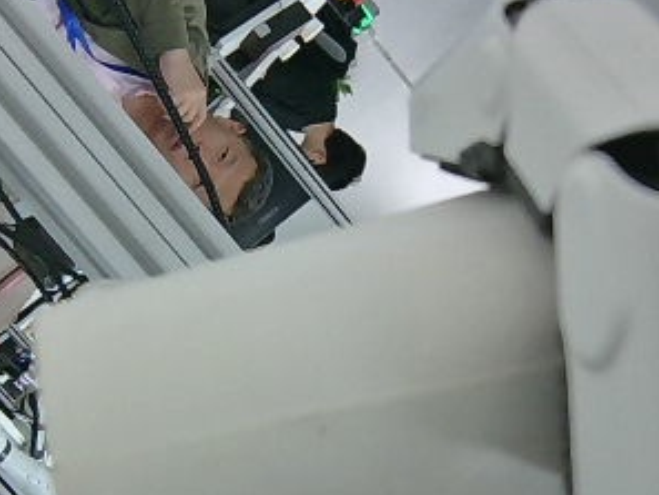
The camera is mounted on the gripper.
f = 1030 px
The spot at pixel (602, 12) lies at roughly 11.6 centimeters from the camera.
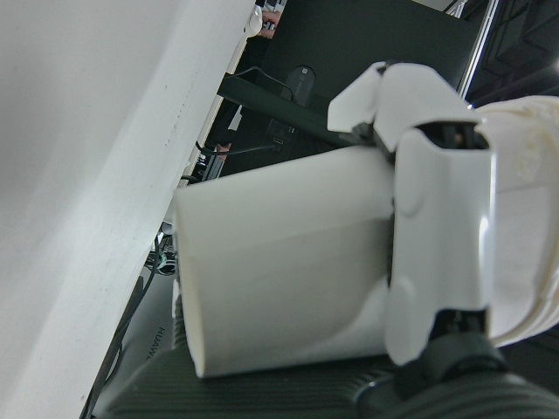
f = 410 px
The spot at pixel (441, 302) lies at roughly 8.6 centimeters from the camera.
